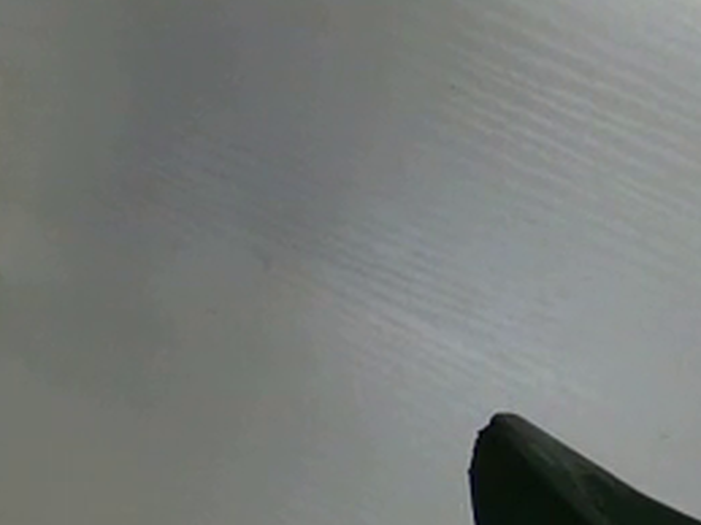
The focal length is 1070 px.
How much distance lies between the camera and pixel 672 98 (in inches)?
9.93

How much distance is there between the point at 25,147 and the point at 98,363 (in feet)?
0.209

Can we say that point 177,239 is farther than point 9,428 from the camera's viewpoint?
No

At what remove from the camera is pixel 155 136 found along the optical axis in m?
0.261

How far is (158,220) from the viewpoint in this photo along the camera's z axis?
0.270m

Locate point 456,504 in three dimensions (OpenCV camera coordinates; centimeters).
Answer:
(2.9, 6.8, 30.3)

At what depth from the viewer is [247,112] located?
25.8 centimetres

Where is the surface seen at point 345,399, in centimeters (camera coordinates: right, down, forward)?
(-0.2, 3.7, 29.0)

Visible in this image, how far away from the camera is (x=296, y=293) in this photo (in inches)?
10.91

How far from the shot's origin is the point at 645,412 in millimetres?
288

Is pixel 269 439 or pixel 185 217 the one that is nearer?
pixel 185 217

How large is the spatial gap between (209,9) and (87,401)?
0.382 feet

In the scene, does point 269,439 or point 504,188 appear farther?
point 269,439

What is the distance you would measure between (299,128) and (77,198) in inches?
2.39

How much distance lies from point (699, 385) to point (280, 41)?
0.139m

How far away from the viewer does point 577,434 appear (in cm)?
29.1

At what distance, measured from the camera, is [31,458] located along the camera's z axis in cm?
30.4

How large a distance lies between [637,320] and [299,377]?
0.289ft

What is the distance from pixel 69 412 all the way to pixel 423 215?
11.5 cm

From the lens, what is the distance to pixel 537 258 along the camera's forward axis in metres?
0.270

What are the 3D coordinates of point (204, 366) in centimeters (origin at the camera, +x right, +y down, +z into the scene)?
(-4.0, 2.8, 28.8)
